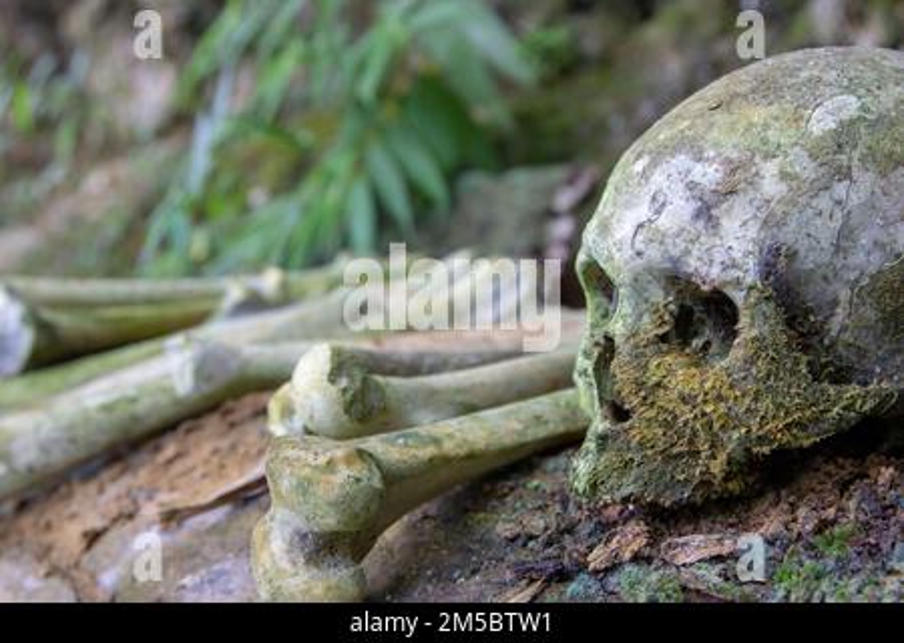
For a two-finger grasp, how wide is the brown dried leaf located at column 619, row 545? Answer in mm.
approx. 13 mm
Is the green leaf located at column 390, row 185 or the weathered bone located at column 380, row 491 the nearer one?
the weathered bone
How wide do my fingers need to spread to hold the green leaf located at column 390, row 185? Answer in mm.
approx. 24 mm
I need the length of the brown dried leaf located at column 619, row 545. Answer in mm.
approx. 28 mm
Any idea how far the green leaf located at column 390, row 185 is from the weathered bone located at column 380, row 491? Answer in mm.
approx. 825 mm
